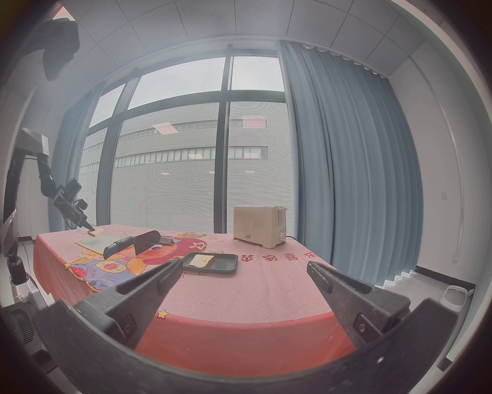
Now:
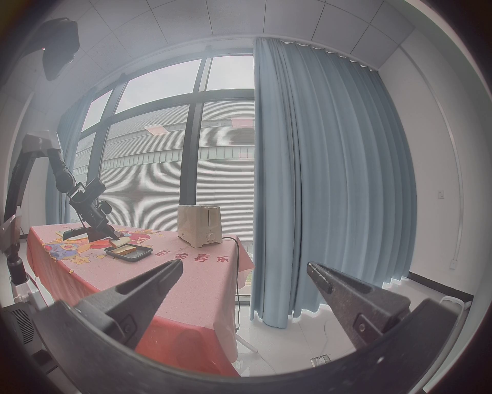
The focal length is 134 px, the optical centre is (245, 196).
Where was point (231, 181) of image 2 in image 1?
[265, 182]
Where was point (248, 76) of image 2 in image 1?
[274, 78]
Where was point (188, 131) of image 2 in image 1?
[219, 130]
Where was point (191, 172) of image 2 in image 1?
[224, 171]
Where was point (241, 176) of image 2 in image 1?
[274, 177]
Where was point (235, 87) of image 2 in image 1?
[262, 88]
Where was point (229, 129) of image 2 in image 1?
[260, 129]
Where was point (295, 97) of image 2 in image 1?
[323, 103]
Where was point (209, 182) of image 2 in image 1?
[243, 182]
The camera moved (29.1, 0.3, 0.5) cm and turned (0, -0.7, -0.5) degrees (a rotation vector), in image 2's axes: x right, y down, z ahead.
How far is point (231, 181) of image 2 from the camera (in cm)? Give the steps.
Match in image 1: (265, 182)
Lens distortion: small
Without the rotation = (265, 182) rotated by (0, 0.7, 0.5) degrees = (267, 182)
Shift in x = 267 - 231 = 36 px
Pixels from centre = 267 - 245 = 22 px
Depth = (focal length × move right - pixels from centre × move ahead) / shift = (134 × 29.1 - 22 × 0.5) / 36 = (3899.4 - 11) / 36 = 3888.4 / 36 = 108.0 cm
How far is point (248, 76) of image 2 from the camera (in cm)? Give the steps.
Match in image 1: (274, 78)
Lens distortion: too large to triangulate
Estimated depth ≈ 111.7 cm
